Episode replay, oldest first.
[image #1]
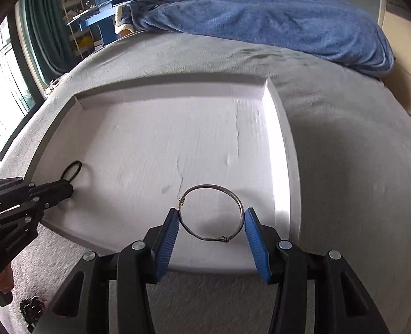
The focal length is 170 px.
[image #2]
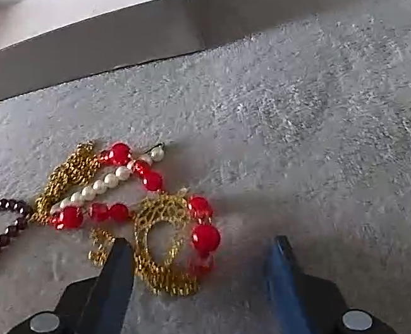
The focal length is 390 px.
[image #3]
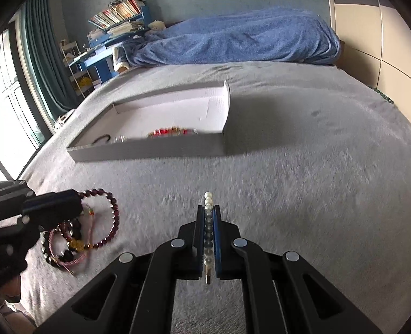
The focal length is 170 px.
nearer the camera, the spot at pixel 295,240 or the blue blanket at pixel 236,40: the spot at pixel 295,240
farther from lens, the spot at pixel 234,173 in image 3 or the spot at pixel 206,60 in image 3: the spot at pixel 206,60 in image 3
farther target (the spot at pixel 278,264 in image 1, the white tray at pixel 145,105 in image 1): the white tray at pixel 145,105 in image 1
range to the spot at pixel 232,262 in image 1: 4.5 inches
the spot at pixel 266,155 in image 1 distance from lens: 6.6 inches
